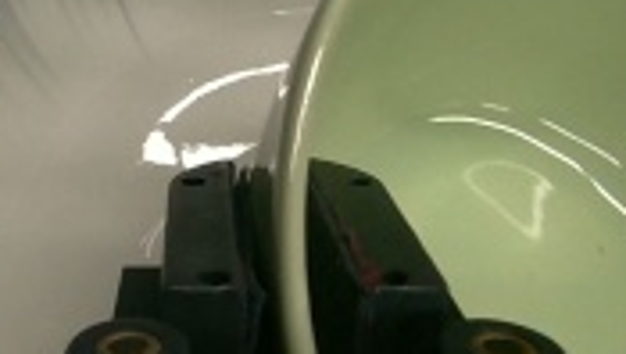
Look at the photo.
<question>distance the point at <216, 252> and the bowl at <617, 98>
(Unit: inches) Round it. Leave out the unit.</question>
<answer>4</answer>
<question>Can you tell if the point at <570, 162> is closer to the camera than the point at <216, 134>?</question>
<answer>No</answer>
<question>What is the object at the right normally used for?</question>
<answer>Holding or serving food.</answer>
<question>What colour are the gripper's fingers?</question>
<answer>The gripper's fingers are black.</answer>
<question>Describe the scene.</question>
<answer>A black two-fingered gripper straddles the rim of a shiny, pale green bowl, with one finger inside and one outside. The bowl looks empty, and a glossy greyish surface with bright reflections is visible to the left.</answer>
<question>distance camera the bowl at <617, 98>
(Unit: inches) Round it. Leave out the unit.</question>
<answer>6</answer>
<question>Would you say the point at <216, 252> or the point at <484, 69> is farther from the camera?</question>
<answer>point at <484, 69></answer>
